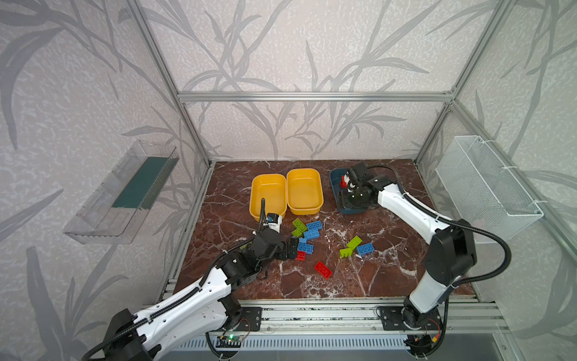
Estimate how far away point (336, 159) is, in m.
1.252
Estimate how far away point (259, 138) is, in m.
1.156
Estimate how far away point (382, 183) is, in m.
0.626
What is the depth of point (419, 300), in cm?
62.3
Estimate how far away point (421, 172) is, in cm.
124.2
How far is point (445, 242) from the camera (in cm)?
45.1
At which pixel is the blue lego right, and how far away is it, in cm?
(364, 248), 89.4 cm
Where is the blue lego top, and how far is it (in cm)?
(315, 225), 95.6 cm
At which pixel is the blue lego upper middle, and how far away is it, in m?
(310, 233), 0.939 m
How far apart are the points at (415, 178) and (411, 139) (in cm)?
20.5
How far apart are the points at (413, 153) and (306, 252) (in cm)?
82.9
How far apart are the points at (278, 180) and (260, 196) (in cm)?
12.2
